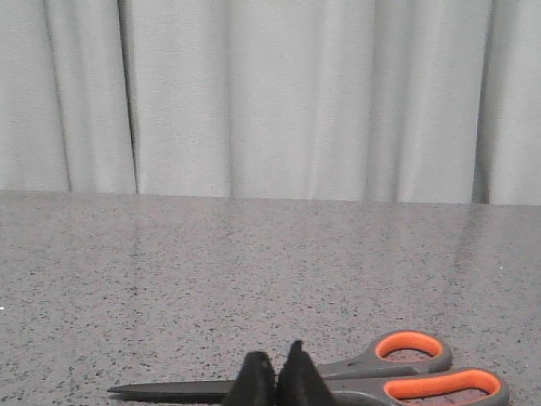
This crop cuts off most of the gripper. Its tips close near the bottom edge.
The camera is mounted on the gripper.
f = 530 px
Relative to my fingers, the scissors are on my right.
